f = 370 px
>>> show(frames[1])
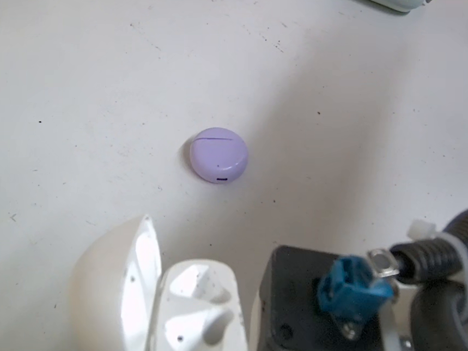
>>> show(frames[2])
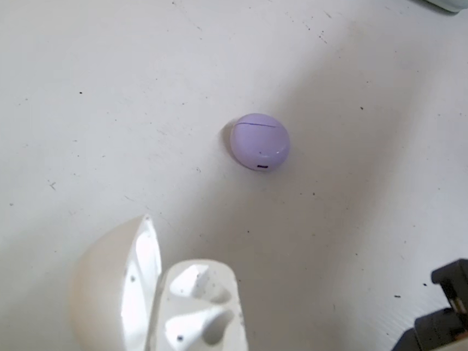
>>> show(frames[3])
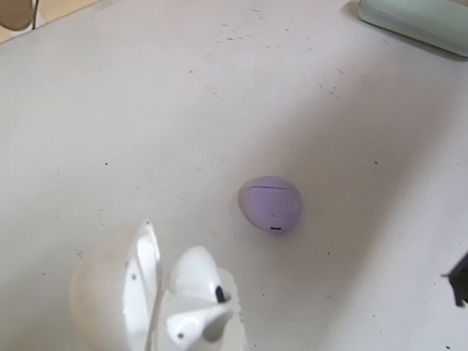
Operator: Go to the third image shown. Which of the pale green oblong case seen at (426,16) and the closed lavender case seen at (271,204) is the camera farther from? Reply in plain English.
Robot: the pale green oblong case
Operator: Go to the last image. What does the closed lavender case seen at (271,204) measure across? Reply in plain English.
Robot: About 5.3 centimeters across.
